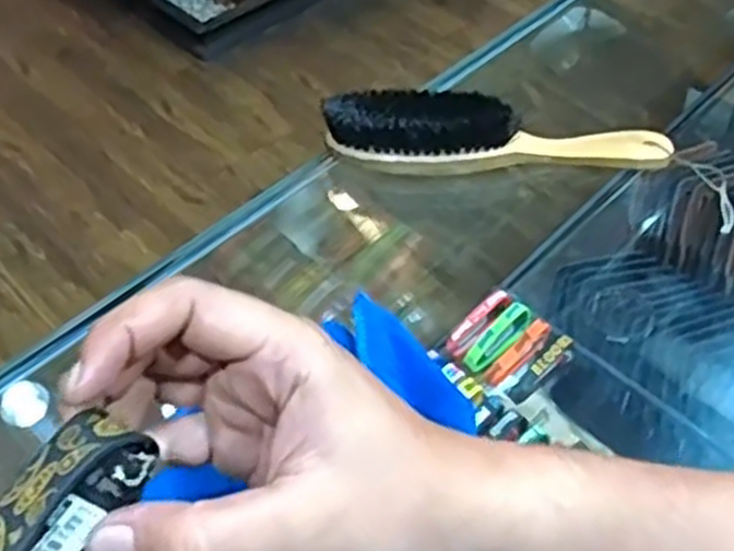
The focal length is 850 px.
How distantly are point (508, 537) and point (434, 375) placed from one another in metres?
0.12

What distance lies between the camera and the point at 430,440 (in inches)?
12.82

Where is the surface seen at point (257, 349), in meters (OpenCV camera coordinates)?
(-0.037, 0.025, 0.303)

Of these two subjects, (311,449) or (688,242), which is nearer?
(311,449)

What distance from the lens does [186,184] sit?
249.4cm

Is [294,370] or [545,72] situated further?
[545,72]

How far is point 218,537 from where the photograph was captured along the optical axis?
0.954 ft

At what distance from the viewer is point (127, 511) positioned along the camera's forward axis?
30.1 centimetres

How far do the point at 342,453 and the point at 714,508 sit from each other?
160 mm

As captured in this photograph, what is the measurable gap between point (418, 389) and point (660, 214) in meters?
0.71

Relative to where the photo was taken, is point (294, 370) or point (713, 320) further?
point (713, 320)

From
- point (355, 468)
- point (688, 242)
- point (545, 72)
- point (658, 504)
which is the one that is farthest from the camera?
point (545, 72)

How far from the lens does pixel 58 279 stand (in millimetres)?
2146

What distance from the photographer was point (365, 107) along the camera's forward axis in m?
0.57

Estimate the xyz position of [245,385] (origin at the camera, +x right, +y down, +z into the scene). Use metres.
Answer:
(-0.042, 0.038, 0.314)

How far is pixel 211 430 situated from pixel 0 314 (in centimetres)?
195.7

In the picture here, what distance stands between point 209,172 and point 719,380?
174.3 cm

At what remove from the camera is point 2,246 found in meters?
2.33

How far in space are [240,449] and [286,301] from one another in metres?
0.56

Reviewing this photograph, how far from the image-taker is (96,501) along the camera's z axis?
0.980ft

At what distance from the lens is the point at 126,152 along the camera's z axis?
258.8cm

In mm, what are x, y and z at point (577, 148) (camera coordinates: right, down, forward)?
(151, -91, 586)

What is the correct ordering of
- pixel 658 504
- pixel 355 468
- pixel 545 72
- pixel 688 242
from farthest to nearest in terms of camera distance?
pixel 545 72 → pixel 688 242 → pixel 658 504 → pixel 355 468
